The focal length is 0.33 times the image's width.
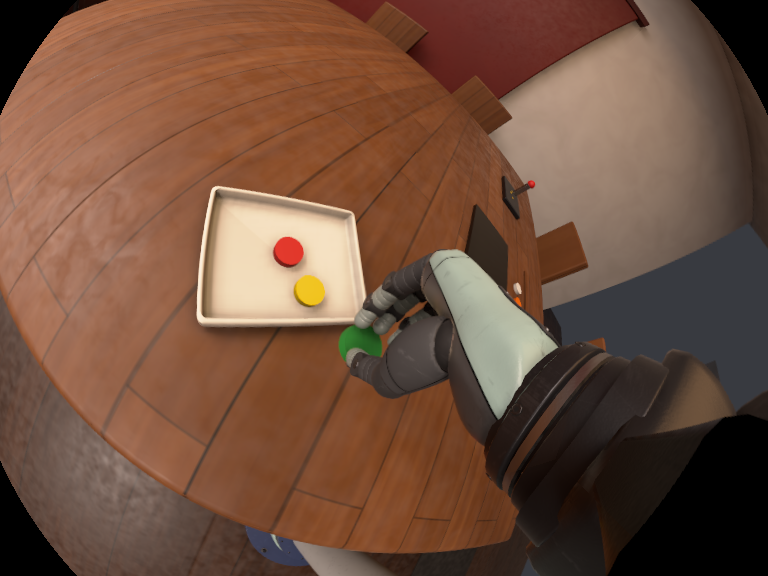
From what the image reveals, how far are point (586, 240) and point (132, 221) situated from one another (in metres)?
2.903

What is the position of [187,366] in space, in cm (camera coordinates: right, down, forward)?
(-18.9, 7.5, 18.5)

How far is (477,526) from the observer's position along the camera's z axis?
32.6 centimetres

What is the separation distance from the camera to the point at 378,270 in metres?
0.377

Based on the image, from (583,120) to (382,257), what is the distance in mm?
2148

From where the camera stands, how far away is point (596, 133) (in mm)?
1228

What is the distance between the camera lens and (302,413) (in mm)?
242

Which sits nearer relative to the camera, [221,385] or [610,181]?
[221,385]

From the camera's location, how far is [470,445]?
382 mm

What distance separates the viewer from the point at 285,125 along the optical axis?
1.151ft

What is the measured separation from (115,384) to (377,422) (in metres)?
0.305

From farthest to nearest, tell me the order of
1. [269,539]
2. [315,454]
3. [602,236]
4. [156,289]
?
[602,236]
[269,539]
[315,454]
[156,289]

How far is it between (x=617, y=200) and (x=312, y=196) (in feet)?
8.420

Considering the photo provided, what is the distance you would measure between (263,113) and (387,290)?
397 mm

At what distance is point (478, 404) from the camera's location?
6.9cm

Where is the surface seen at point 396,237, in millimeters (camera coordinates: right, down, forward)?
(21, -86, 427)

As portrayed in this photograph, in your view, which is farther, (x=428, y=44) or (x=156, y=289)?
(x=428, y=44)

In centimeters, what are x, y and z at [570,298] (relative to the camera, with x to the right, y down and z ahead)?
(225.2, 12.7, 249.0)

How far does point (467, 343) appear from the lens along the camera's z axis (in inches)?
3.23

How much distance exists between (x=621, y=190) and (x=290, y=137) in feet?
8.381

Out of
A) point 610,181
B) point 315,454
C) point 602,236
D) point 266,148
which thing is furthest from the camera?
point 602,236

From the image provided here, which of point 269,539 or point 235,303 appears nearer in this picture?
point 235,303

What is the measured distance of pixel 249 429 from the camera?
0.662 feet
